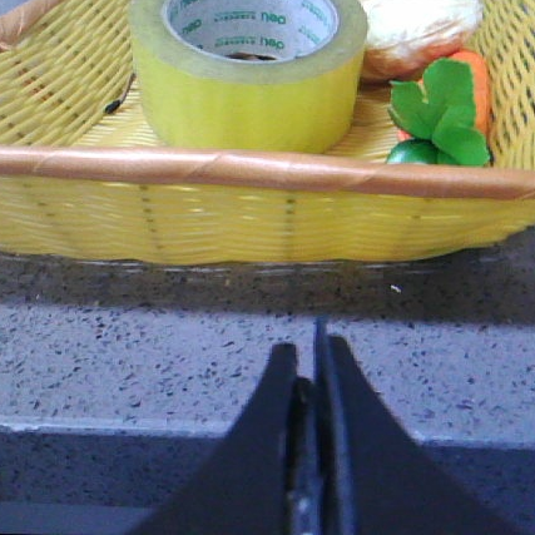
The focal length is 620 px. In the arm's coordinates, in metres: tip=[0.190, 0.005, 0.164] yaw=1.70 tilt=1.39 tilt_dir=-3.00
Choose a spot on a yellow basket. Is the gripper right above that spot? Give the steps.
Yellow basket: pixel (278, 203)
Spot straight below the gripper: below the image
Error right in the image ≈ -0.010 m
Error up in the image ≈ 0.091 m
Image right, in the arm's axes = (cos(yaw), sin(yaw)) = (cos(1.70), sin(1.70)) = (-0.129, 0.992)
Image up, in the arm's axes = (-sin(yaw), cos(yaw)) = (-0.992, -0.129)
Move = error right · image right + error up · image up = -0.010 · (-0.129, 0.992) + 0.091 · (-0.992, -0.129) = (-0.089, -0.022) m
Goal = tip + move = (0.190, 0.005) + (-0.089, -0.022) = (0.101, -0.017) m
Length of the move = √((-0.089)² + (-0.022)²) = 0.092 m
Lined up (within 0.02 m)? 0.092 ≥ 0.02, so no
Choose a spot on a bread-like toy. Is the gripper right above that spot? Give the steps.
Bread-like toy: pixel (419, 23)
Spot straight below the gripper: below the image
Error right in the image ≈ 0.060 m
Error up in the image ≈ 0.243 m
Image right, in the arm's axes = (cos(yaw), sin(yaw)) = (cos(1.70), sin(1.70)) = (-0.129, 0.992)
Image up, in the arm's axes = (-sin(yaw), cos(yaw)) = (-0.992, -0.129)
Move = error right · image right + error up · image up = 0.060 · (-0.129, 0.992) + 0.243 · (-0.992, -0.129) = (-0.249, 0.028) m
Goal = tip + move = (0.190, 0.005) + (-0.249, 0.028) = (-0.059, 0.033) m
Length of the move = √((-0.249)² + 0.028²) = 0.251 m
Lined up (within 0.02 m)? 0.251 ≥ 0.02, so no
